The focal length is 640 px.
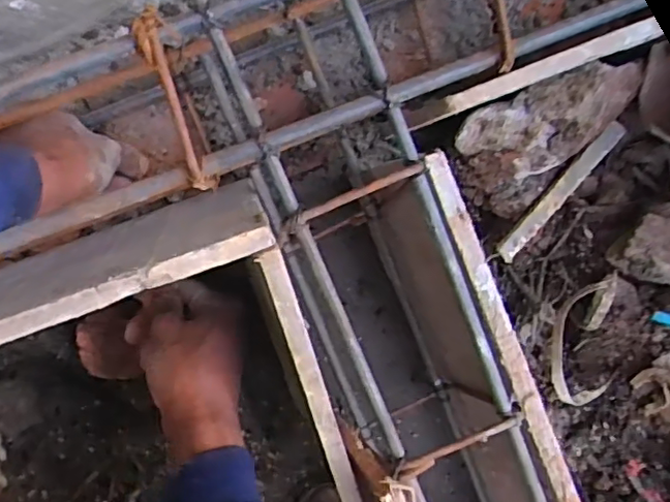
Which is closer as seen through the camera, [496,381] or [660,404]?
[496,381]

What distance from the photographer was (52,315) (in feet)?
1.14

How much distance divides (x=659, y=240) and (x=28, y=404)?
1.678ft

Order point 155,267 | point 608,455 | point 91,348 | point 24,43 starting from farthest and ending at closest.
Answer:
point 608,455 → point 91,348 → point 24,43 → point 155,267

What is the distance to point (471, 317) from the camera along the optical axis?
37.0 cm

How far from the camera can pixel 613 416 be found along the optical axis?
0.55 meters

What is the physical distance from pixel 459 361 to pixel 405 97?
217 mm

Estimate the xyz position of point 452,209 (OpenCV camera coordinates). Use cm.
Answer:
(6.9, -2.5, 37.5)

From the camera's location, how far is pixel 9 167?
1.092ft

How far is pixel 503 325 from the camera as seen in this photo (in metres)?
0.38

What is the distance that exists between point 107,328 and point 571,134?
0.39 metres

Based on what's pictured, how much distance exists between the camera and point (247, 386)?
22.41 inches

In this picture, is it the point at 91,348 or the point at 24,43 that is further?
the point at 91,348

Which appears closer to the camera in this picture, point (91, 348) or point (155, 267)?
point (155, 267)

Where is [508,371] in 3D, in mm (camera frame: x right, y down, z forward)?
(105, 73, 387)

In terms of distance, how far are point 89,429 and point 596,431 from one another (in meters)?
0.44

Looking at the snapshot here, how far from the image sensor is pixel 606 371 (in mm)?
540

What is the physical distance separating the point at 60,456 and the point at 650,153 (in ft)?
1.84

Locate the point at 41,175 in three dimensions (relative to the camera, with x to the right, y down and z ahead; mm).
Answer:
(-167, -43, 365)

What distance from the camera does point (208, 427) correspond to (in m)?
0.39

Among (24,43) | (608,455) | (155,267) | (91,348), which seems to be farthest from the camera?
(608,455)

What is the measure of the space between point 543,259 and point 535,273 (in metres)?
0.01

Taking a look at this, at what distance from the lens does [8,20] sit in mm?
410
